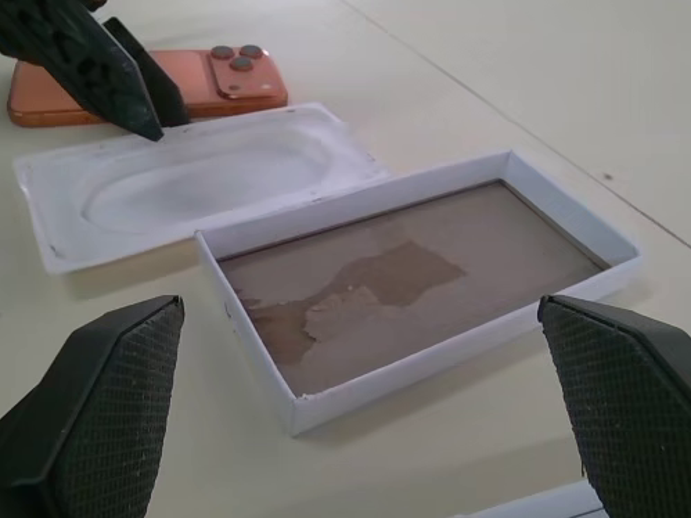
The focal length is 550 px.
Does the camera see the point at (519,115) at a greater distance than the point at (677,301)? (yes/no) yes
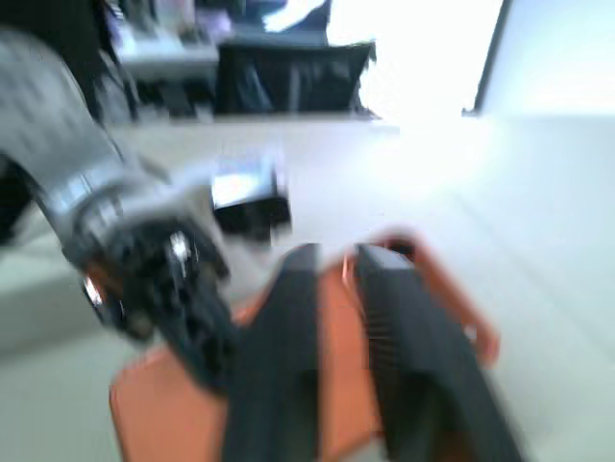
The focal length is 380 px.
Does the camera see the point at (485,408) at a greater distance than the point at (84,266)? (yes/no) no
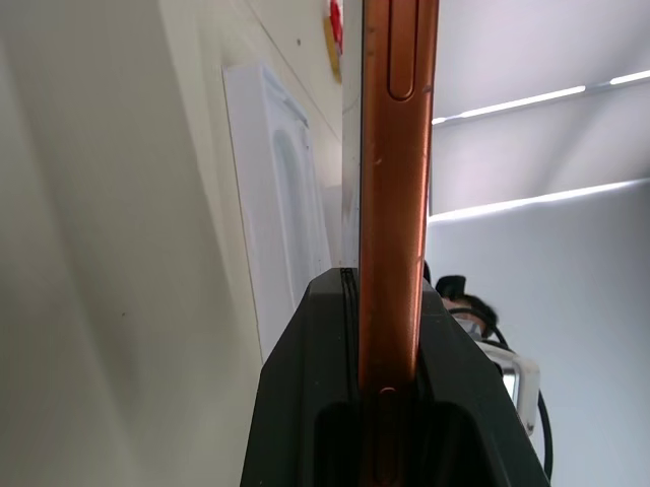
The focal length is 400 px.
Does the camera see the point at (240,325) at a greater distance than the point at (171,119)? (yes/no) yes
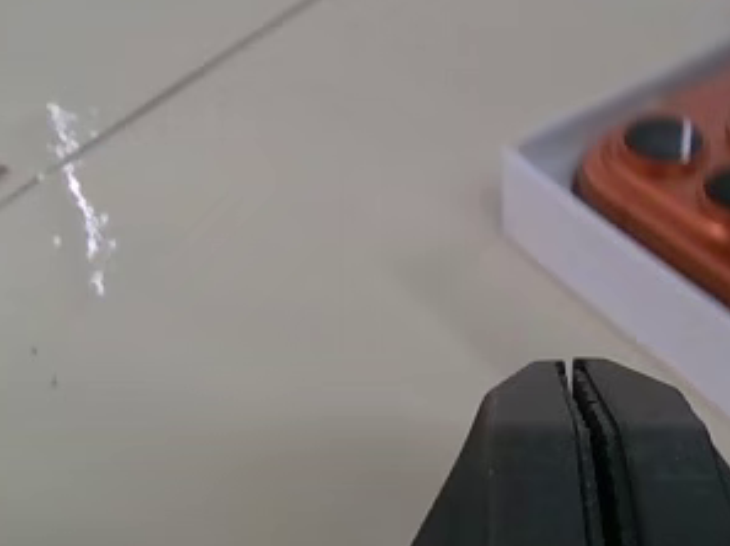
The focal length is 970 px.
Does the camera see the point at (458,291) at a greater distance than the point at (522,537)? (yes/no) yes
